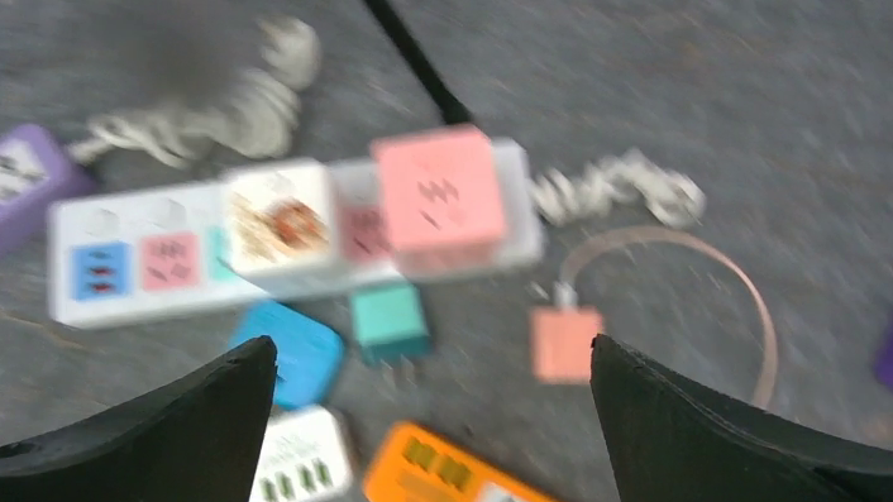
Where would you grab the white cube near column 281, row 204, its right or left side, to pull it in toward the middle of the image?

right

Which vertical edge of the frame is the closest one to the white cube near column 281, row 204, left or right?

left

